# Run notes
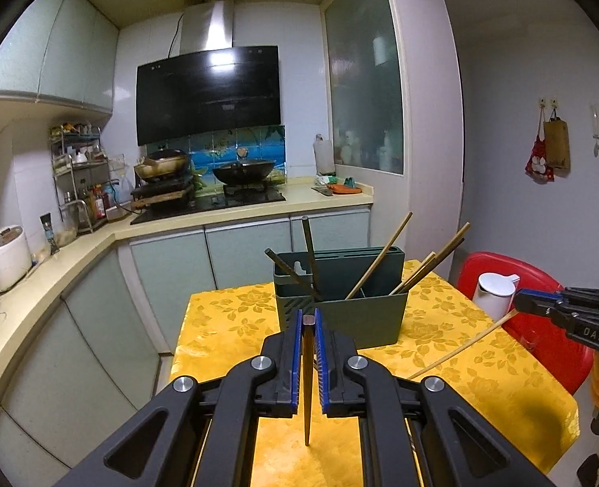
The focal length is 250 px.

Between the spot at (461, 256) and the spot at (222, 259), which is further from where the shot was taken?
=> the spot at (461, 256)
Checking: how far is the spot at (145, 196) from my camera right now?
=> 98.1 cm
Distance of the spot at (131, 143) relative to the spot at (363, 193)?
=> 140.7 cm
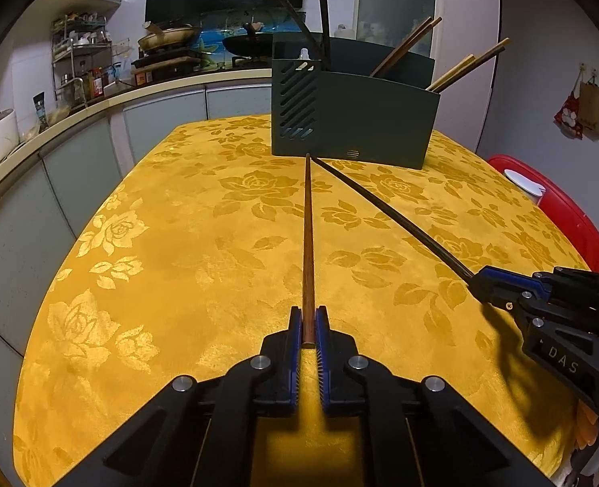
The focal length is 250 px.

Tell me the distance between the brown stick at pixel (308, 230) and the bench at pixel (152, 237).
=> 12.8 cm
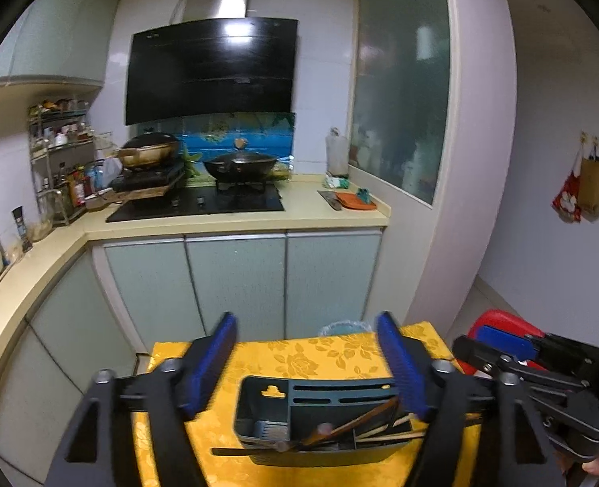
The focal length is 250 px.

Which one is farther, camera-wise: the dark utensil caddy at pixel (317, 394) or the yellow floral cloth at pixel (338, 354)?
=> the yellow floral cloth
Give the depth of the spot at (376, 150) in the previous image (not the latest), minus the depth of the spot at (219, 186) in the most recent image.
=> -76.0 cm
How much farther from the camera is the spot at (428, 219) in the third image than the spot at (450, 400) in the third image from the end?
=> 63.0 cm
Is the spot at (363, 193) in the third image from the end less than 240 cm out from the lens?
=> yes
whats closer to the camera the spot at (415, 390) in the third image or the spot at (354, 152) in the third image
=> the spot at (415, 390) in the third image
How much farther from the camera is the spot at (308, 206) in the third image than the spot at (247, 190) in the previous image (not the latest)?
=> 73.8 cm
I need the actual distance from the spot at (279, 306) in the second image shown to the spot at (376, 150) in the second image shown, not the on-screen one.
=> 24.8 cm
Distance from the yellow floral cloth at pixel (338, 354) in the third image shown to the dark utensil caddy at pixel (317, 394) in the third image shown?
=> 25.4 cm
